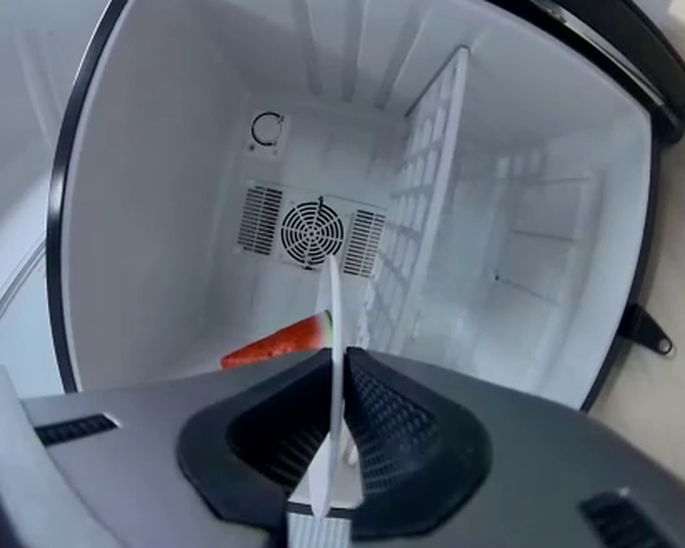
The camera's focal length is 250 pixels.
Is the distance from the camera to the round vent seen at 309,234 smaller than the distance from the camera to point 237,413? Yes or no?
no
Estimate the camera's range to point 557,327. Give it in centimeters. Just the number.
20.4
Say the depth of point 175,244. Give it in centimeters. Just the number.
24.4
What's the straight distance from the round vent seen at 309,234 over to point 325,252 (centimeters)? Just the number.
3.2
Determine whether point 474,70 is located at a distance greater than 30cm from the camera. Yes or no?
no
